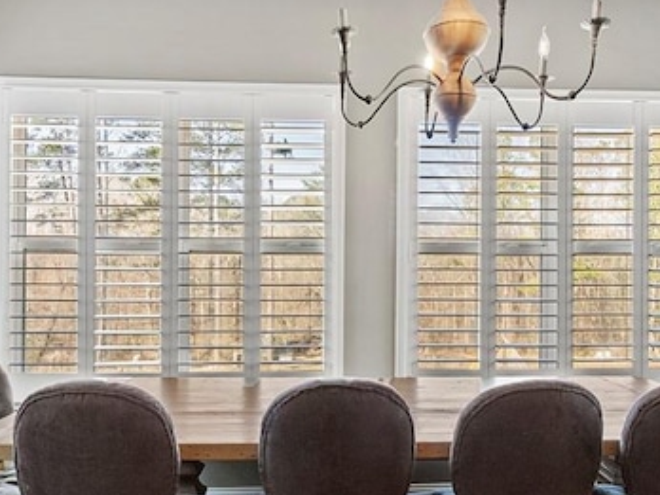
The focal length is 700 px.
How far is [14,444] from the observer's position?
1.78 m

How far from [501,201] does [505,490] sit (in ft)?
7.32

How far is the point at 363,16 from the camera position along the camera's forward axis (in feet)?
12.6

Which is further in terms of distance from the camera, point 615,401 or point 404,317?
point 404,317

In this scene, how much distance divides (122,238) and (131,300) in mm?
334

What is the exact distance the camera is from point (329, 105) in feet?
12.4

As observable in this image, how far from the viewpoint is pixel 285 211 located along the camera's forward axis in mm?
3730

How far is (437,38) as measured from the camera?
2.22m

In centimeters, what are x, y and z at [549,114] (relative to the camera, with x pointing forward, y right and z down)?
(388, 120, -72)

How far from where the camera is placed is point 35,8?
3.75 meters

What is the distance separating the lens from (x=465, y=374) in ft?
12.3

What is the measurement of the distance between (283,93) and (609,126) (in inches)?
70.4

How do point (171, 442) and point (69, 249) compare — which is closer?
point (171, 442)

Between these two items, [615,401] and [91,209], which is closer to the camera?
[615,401]

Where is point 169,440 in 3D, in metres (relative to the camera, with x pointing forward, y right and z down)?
(1.79, -0.42, 0.51)

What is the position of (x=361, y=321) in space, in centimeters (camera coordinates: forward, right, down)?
(376, 17, 41)

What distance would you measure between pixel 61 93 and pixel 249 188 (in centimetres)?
109

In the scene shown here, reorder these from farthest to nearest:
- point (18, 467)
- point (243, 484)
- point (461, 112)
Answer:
point (243, 484) > point (461, 112) > point (18, 467)

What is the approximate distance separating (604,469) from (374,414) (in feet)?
5.57

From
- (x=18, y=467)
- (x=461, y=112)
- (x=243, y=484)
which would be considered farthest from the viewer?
(x=243, y=484)

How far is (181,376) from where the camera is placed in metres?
3.66

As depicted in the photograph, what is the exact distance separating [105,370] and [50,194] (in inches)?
38.3

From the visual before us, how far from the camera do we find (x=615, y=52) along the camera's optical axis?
3906 millimetres
